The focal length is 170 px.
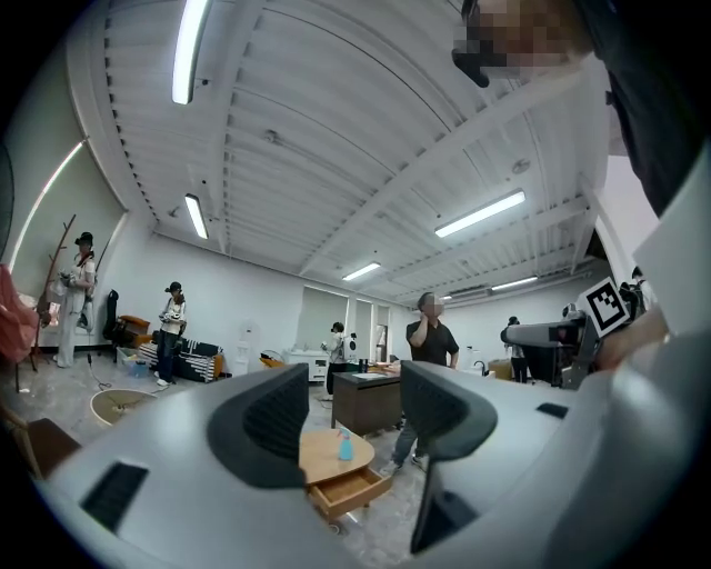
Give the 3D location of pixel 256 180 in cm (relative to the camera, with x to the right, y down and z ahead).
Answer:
(-125.5, -129.3, 171.6)

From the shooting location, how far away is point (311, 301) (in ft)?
14.556

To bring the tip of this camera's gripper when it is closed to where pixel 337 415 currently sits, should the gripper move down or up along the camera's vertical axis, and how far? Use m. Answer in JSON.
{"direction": "down", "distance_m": 1.437}

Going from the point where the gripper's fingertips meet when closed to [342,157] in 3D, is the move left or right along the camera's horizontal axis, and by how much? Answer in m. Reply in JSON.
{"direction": "left", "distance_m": 0.148}

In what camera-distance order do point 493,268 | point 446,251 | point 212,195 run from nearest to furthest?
point 212,195 < point 446,251 < point 493,268

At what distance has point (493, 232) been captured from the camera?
2.256 meters

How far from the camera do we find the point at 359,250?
322.9 centimetres

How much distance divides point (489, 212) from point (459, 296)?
3.904 m

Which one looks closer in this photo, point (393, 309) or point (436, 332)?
point (436, 332)

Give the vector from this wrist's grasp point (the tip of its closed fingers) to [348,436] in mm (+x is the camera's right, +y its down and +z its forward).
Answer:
(-54, 798, 633)

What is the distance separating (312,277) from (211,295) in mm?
2443

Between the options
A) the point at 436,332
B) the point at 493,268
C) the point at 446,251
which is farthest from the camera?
the point at 493,268

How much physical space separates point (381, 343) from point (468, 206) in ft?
15.251

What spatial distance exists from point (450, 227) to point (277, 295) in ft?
12.592

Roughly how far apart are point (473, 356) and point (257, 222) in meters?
6.572

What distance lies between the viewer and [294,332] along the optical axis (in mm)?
3921

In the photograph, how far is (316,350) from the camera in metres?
4.147

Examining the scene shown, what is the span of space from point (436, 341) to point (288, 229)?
2.730m

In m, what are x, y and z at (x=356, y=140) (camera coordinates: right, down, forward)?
(-0.004, -1.339, 1.283)

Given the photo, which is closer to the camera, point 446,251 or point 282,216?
point 282,216

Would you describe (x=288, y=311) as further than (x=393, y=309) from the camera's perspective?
No

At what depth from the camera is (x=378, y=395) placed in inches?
64.50

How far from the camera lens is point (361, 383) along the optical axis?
1.545m

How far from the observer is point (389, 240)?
111.45 inches

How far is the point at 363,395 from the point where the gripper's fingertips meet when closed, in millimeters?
1795

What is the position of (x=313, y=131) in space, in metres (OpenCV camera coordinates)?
(-0.393, -1.406, 1.205)

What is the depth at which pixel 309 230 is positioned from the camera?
8.874 ft
